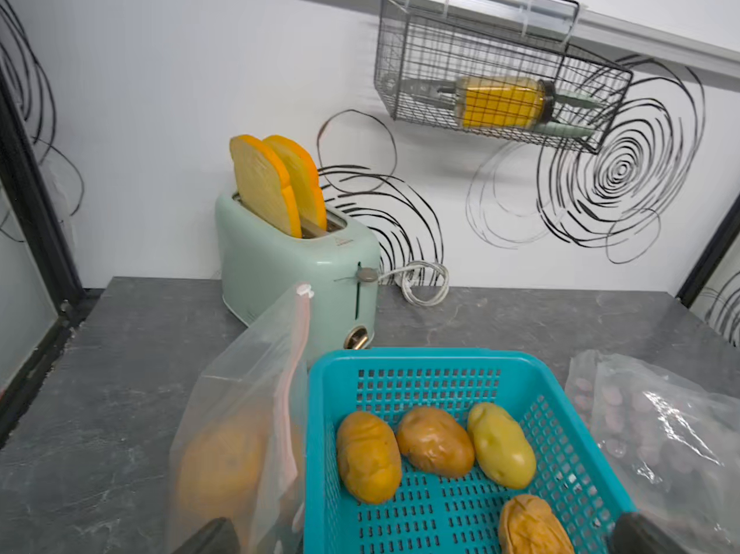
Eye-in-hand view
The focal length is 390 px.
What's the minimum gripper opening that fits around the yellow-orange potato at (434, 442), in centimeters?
6.1 centimeters
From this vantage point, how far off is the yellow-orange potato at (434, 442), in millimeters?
398 millimeters
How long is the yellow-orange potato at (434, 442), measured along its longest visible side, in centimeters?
8.5 centimeters
